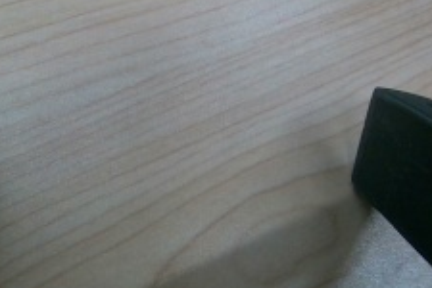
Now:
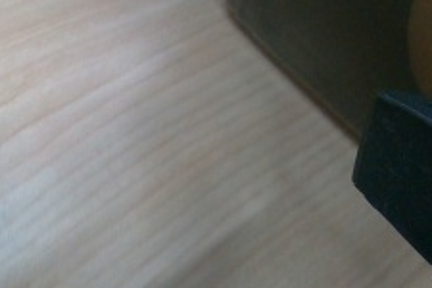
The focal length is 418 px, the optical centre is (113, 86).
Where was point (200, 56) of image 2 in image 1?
out of view
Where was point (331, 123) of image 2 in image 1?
out of view
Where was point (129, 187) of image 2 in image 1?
out of view
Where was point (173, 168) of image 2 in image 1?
out of view
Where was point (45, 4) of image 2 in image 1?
out of view
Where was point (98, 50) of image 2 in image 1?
out of view
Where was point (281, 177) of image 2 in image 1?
out of view
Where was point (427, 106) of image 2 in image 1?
on the gripper
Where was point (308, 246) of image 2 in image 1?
out of view
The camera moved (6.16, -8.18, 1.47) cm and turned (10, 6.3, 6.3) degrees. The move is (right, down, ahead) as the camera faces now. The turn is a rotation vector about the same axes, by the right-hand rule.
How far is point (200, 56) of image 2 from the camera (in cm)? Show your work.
Match in image 1: out of view, so can't triangulate
Depth ≈ 17.5 cm
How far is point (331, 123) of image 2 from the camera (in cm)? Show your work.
Match in image 1: out of view, so can't triangulate
Depth ≈ 15.9 cm
